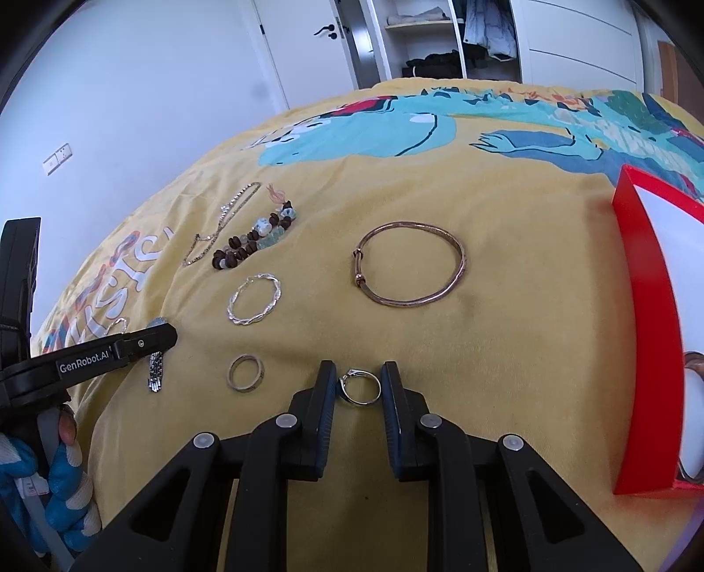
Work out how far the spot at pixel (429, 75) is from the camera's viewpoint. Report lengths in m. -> 1.028 m
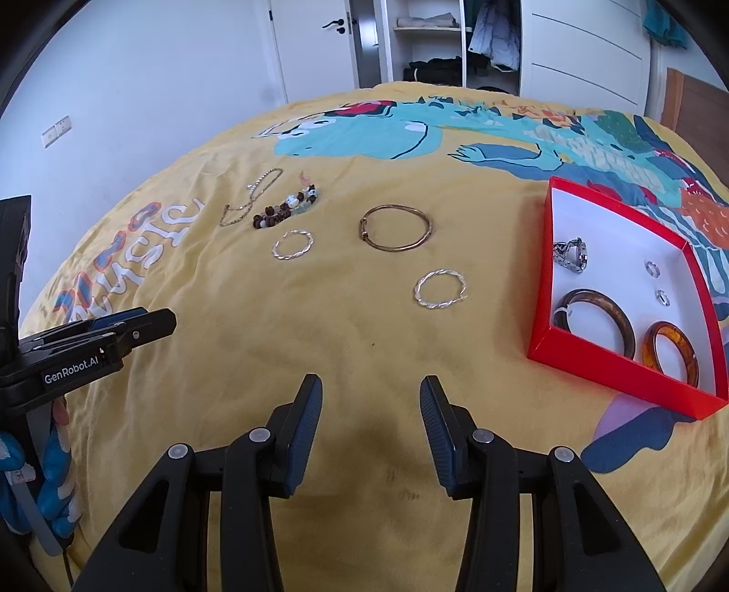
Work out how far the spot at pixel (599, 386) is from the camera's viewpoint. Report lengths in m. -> 0.134 m
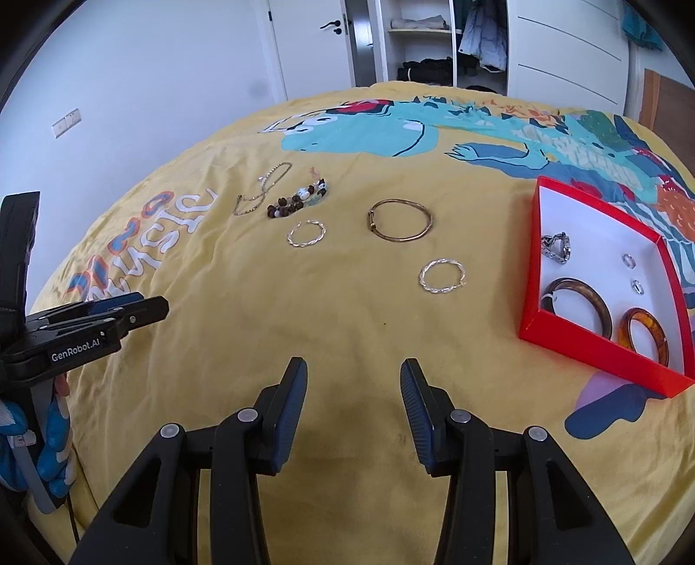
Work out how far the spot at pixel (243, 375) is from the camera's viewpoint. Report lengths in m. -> 0.173 m
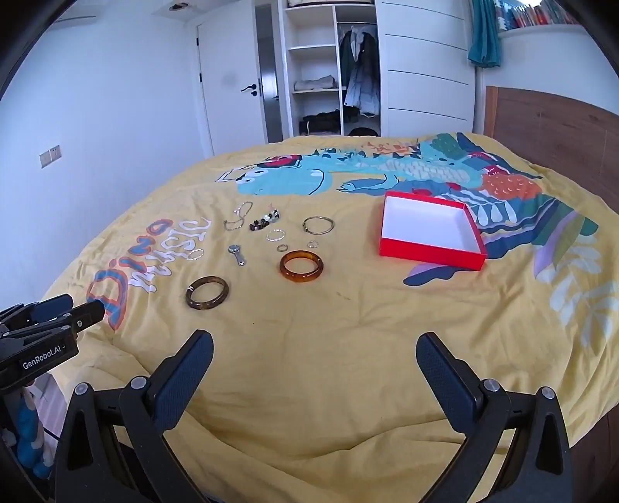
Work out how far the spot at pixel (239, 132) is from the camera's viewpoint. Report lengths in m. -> 1.931 m
